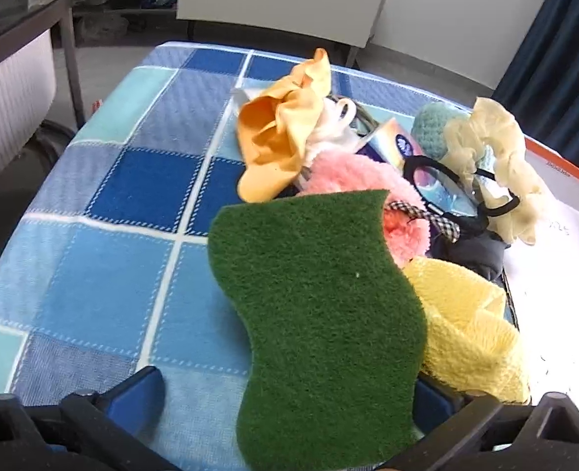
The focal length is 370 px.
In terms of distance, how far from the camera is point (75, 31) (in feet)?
3.88

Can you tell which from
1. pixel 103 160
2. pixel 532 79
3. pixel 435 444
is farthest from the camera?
pixel 532 79

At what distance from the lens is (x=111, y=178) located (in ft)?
0.72

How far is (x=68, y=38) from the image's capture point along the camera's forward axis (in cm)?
53.4

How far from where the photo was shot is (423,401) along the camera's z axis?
107mm

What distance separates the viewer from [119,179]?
22.1 centimetres

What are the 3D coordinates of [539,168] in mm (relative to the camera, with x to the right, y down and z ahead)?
(257, -78, 317)

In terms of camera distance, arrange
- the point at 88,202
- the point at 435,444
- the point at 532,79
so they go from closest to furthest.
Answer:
the point at 435,444, the point at 88,202, the point at 532,79

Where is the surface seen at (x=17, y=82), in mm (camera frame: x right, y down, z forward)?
(-373, -231, 384)

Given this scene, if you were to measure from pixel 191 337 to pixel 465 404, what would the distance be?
12.3 cm

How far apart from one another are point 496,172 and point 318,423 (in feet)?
0.64

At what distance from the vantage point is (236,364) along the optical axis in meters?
0.16

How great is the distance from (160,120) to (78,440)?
249 millimetres

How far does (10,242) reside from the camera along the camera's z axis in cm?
17.6

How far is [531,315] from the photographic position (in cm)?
21.7

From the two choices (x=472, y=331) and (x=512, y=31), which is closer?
(x=472, y=331)

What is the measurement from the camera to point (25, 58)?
0.39m

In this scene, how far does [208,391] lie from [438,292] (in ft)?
0.35

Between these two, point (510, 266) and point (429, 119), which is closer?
point (510, 266)

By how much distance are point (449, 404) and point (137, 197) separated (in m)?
0.20

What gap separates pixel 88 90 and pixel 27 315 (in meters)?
1.11

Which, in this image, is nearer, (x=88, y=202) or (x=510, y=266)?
(x=88, y=202)

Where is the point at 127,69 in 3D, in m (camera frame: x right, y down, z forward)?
(-0.541, -0.586, 1.097)
